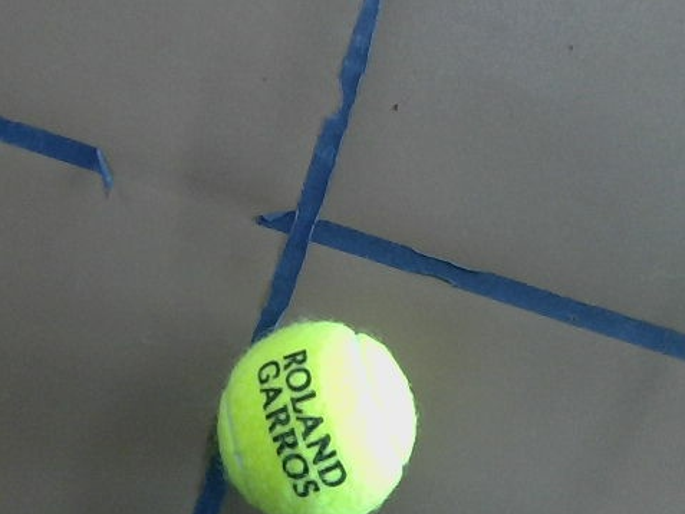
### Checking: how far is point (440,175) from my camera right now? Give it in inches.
10.6 inches.

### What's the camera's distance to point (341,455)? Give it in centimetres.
20.7 centimetres or so.

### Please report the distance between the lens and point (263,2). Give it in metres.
Somewhere near 0.271 metres.

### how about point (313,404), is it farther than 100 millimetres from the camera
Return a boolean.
true

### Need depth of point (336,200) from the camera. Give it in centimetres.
That's 27.0 centimetres.

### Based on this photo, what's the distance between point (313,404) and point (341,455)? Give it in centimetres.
Approximately 1.8 centimetres.

